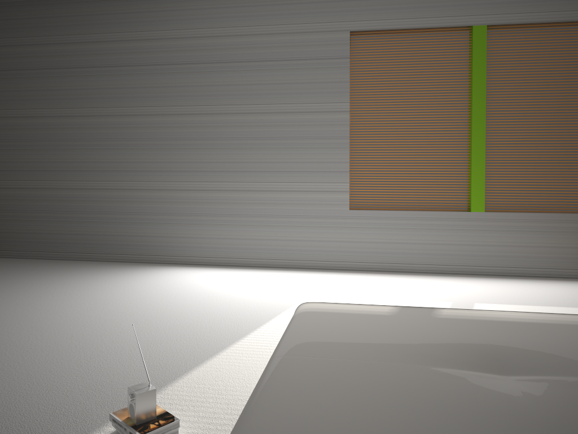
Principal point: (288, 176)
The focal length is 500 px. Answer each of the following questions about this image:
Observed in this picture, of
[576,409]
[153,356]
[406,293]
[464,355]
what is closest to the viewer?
[576,409]

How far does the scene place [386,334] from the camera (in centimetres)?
194

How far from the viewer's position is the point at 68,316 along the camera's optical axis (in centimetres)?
384

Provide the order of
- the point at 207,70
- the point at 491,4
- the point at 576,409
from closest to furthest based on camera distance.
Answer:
the point at 576,409 → the point at 491,4 → the point at 207,70

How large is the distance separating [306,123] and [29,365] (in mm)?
3519

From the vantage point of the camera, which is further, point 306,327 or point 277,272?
point 277,272

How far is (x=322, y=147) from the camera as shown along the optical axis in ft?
17.9

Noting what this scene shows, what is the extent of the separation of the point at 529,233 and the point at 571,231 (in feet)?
1.30

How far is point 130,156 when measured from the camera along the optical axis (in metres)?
5.86

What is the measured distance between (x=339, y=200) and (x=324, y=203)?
163mm

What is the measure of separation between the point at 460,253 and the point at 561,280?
0.98m

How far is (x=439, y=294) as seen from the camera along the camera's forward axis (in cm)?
449

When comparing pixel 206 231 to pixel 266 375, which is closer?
pixel 266 375

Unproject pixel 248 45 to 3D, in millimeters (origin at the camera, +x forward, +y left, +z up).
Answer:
(5577, 457, 1469)

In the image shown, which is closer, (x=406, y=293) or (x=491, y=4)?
(x=406, y=293)

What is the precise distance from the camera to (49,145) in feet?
19.8

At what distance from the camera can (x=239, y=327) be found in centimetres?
359

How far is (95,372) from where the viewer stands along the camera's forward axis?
2.83 metres

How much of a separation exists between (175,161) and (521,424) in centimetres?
494

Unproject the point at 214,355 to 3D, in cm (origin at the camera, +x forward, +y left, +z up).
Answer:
(308, 46, -110)

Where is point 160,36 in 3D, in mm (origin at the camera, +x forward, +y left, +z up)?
(5750, 1486, 1618)

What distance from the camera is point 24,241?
20.1 feet

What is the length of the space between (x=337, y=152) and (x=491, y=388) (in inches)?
160
